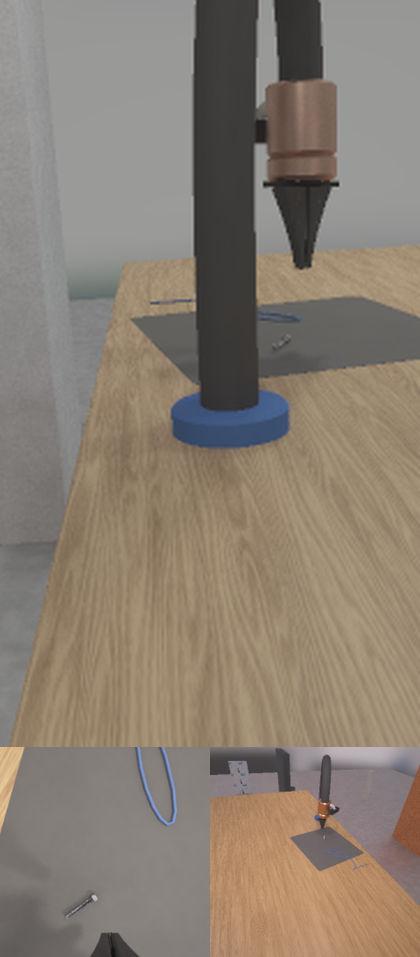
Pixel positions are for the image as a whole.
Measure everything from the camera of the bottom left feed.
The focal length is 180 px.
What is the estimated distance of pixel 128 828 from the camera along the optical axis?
0.676 feet

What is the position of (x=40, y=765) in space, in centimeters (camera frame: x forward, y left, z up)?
(20.6, 7.5, 10.1)

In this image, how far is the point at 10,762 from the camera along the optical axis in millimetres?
206

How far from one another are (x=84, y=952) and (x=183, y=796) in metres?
0.215

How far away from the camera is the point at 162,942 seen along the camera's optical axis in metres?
0.208

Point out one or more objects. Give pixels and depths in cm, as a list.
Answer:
- bolt [82,906]: 20.1 cm

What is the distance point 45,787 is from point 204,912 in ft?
0.767

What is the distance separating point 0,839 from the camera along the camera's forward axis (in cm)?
20.7

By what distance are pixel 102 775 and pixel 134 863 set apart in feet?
0.352

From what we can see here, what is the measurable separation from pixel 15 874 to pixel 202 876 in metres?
0.219

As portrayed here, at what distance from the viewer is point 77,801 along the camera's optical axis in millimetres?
206

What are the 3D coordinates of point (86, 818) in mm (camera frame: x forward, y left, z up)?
(206, 22, 39)

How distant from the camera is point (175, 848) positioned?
20.6cm

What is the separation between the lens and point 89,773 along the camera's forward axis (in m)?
0.205

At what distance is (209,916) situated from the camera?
0.207 metres
